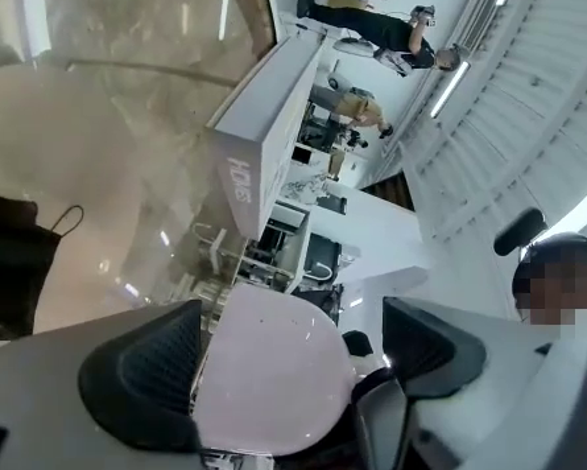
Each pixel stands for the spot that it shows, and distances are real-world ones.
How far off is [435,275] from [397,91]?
13.721 ft

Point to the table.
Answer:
(91,157)

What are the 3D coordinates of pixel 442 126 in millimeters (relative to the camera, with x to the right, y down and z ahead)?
(2715, -1879, 2736)

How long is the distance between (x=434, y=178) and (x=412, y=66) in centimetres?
244.5

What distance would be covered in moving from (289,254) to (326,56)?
4.493 metres

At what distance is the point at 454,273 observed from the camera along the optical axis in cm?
232.4

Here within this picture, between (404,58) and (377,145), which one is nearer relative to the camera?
(404,58)

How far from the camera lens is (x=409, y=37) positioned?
1.059 metres

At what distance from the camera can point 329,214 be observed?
2.276 metres

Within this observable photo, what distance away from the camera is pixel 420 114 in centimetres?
375.3

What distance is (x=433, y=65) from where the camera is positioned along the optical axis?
1232 millimetres

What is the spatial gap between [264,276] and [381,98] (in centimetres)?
481.0

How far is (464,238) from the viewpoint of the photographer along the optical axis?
2.274 m

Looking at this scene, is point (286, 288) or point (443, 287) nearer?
point (286, 288)

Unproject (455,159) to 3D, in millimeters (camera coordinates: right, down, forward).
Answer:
(2819, -1221, 2695)

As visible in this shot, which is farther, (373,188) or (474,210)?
(373,188)

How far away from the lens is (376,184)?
449.2 cm

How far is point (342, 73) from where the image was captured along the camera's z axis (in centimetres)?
362.5
